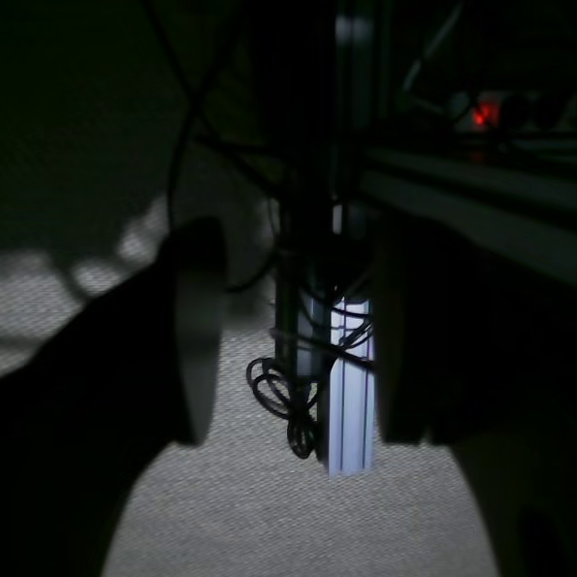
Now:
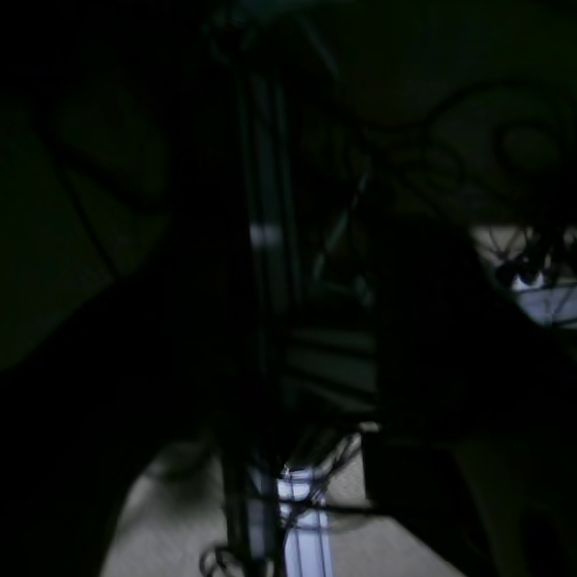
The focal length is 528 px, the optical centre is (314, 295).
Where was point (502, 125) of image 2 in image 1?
out of view
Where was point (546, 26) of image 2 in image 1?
out of view
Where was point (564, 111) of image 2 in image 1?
out of view
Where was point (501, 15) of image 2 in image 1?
out of view
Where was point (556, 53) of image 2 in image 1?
out of view
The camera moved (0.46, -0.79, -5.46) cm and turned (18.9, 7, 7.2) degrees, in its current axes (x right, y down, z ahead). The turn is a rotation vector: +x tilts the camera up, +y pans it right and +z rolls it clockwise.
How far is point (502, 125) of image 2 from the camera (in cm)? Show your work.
In image 1: out of view, so can't triangulate
Depth by eye ≈ 70.7 cm
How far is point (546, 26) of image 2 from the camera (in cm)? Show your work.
In image 1: out of view, so can't triangulate
Depth by eye ≈ 73.3 cm
